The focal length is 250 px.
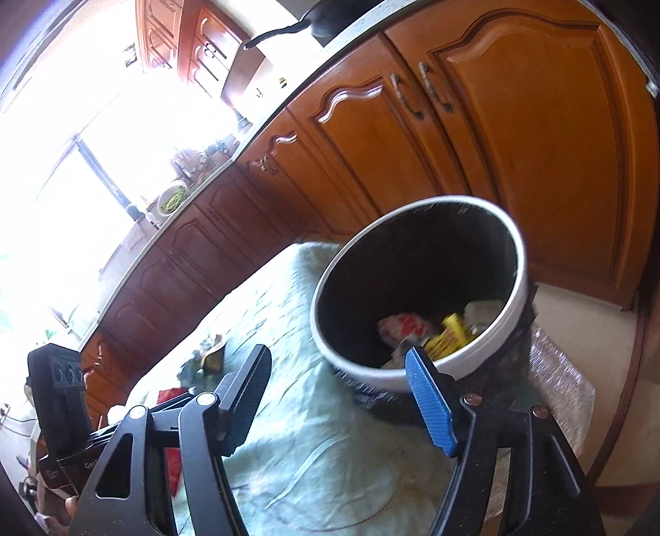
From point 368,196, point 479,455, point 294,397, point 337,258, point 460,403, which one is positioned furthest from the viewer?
point 368,196

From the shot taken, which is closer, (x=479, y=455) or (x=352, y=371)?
(x=479, y=455)

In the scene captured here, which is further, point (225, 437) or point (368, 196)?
point (368, 196)

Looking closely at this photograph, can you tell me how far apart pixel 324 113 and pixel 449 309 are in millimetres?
617

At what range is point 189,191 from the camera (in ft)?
5.250

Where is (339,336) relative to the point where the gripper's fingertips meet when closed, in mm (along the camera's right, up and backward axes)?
(3, -16, -117)

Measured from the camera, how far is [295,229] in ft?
5.526

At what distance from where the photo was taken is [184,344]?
20.69 inches

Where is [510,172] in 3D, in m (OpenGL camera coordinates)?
(0.351, 0.223, -0.386)

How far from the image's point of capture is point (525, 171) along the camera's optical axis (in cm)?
35.4

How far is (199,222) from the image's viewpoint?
1.405m

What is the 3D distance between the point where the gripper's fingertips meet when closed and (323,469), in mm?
112

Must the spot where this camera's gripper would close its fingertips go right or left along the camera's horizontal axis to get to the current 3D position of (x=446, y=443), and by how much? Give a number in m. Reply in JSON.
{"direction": "right", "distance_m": 0.035}

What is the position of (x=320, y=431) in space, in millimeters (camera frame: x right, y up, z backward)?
(-12, -124, -186)

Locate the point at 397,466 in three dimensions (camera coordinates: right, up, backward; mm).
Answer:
(54, -161, -176)

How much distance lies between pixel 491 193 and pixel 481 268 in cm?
32.9

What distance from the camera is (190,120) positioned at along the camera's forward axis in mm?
1670

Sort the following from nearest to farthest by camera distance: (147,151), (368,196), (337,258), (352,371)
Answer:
(352,371)
(337,258)
(368,196)
(147,151)

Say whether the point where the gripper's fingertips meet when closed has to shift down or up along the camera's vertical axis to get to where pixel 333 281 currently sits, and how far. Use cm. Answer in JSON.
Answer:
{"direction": "up", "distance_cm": 3.8}

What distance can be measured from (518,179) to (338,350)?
48.2 centimetres

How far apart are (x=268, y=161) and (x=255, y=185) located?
0.476 m

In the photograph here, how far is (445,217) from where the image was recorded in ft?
0.841

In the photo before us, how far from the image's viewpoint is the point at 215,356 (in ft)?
1.046

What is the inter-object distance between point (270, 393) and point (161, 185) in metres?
2.209

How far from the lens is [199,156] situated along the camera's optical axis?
5.127ft

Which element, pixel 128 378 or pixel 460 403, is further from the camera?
pixel 128 378

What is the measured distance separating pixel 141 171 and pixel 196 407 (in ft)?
8.059
